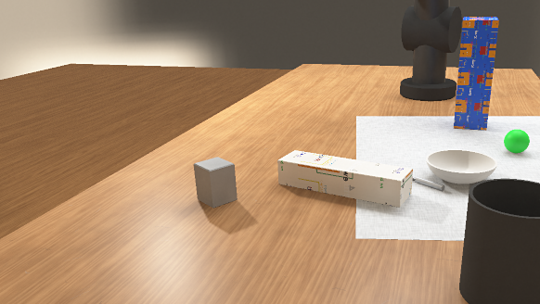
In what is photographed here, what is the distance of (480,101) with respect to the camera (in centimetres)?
91.4

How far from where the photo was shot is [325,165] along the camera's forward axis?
0.68m

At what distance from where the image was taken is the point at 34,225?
64.4cm

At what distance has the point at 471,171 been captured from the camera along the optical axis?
2.374 ft

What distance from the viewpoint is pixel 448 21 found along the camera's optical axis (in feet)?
3.61

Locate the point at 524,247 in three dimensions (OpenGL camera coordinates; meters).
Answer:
(0.206, -0.077, -0.384)

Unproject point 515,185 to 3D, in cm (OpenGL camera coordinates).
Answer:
(23.0, -3.1, -44.9)

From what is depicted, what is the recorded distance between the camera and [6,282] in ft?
1.72

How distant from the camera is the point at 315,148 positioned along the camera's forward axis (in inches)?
34.35

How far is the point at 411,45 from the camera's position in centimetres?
117.7

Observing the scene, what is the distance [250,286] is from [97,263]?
6.90 inches

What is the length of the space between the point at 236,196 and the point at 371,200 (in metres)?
0.18

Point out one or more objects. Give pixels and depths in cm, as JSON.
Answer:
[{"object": "box", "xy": [346, 177], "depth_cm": 66.0}, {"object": "bowl", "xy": [461, 165], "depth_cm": 73.8}, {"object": "ball", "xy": [516, 141], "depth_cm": 77.9}]
